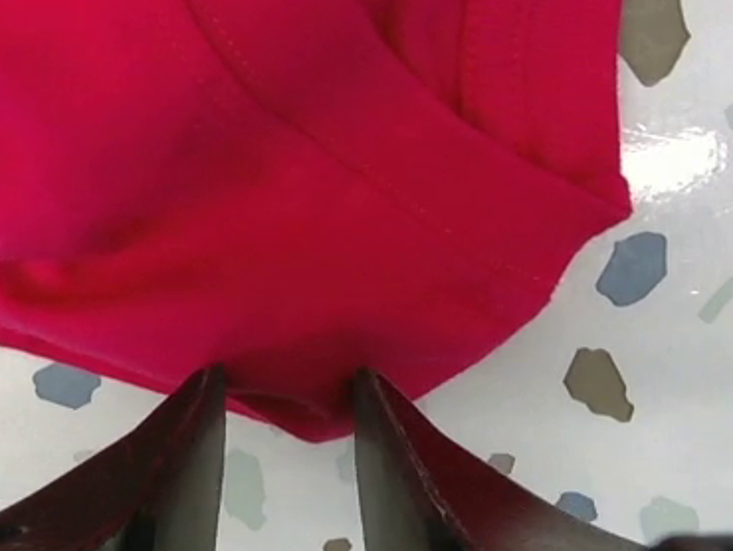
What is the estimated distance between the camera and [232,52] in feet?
0.403

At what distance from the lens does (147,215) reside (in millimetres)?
136

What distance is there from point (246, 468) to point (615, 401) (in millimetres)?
81

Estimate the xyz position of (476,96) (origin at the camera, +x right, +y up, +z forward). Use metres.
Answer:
(0.019, 0.031, 0.137)

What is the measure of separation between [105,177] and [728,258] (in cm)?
11.6

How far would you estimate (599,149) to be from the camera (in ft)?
0.467

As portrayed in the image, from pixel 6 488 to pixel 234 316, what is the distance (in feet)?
0.272

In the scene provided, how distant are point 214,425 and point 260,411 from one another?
0.032 meters

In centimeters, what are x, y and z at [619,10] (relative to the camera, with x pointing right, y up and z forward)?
(4.2, 4.5, 13.7)

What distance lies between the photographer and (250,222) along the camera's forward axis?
0.142 meters

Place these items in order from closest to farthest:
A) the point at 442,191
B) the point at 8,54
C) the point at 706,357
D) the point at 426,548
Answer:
the point at 426,548 → the point at 8,54 → the point at 442,191 → the point at 706,357

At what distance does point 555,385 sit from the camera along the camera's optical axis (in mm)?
166

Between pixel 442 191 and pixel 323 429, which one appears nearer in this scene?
pixel 442 191

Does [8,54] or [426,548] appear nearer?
[426,548]

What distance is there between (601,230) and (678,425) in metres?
0.049

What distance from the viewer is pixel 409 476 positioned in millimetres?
91

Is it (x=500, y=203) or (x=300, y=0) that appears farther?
(x=500, y=203)

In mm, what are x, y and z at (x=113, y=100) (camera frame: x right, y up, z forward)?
(-40, 28, 121)

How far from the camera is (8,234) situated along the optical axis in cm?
12.9

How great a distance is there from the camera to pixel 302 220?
0.470 ft

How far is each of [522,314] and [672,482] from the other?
0.056 m

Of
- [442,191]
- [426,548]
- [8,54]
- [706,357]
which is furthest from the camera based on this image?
[706,357]

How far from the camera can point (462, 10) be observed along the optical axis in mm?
133
